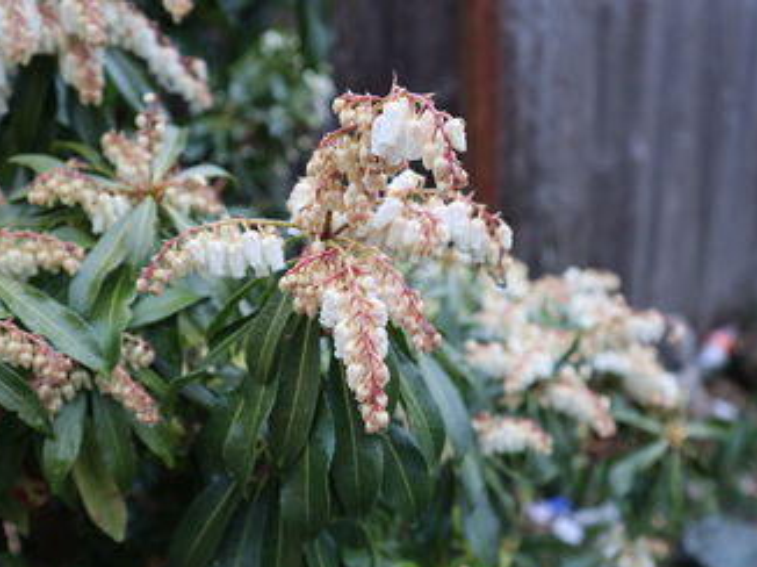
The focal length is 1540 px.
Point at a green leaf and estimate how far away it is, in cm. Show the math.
Position in the image: (354, 449)
Endpoints: (335, 365), (365, 512)
Apparent size = √((365 − 335)² + (512 − 365)²) = 150 px
Physical size ≈ 6.1 cm
Depth = focal length × physical size ÷ apparent size = 1540 × 6.1 ÷ 150 = 62.6 cm
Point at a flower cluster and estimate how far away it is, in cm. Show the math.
Position in the image: (384, 231)
Endpoints: (368, 431), (407, 91)
Apparent size = √((407 − 368)² + (431 − 91)²) = 342 px
Physical size ≈ 12.9 cm
Depth = focal length × physical size ÷ apparent size = 1540 × 12.9 ÷ 342 = 58.1 cm
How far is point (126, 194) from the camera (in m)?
0.676
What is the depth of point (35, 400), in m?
0.622
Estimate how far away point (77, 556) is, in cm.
80.8
